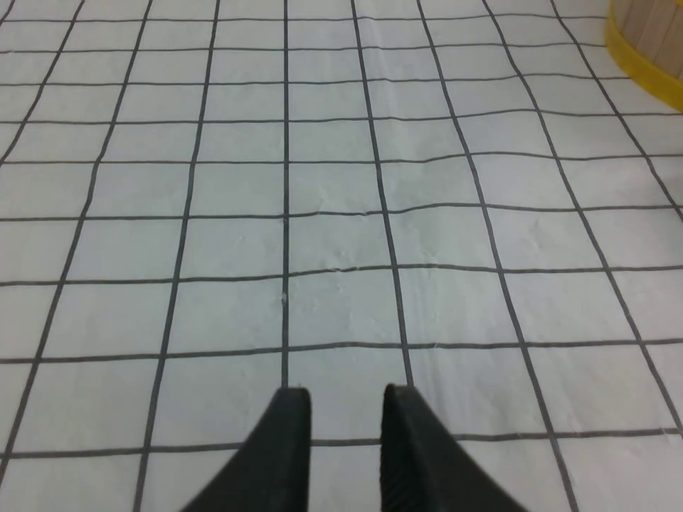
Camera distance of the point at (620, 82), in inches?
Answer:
16.0 in.
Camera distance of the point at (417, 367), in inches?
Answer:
10.0 in.
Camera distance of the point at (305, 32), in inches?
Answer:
17.1 in.
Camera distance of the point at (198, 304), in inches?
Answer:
10.7 in.
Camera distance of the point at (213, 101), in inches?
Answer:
14.8 in.
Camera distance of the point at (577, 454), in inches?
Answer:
9.2 in.
